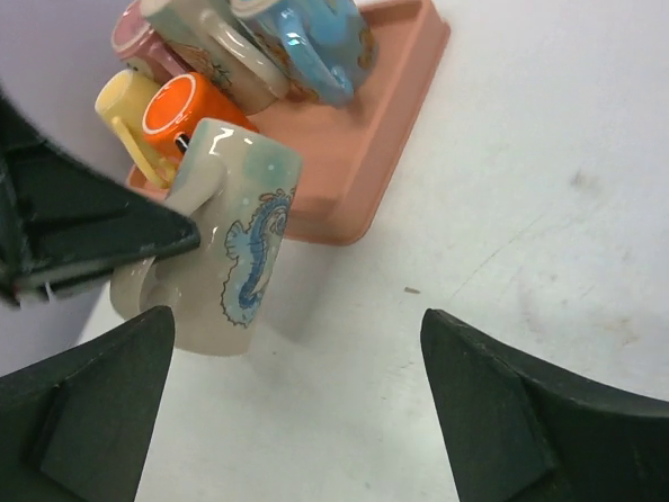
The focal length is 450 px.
Is it false that the orange mug at (187, 100) is closer to the camera than the cream mug at (237, 179)? yes
Someone says the cream mug at (237, 179) is farther from the camera than the orange mug at (187, 100). Are they right? no
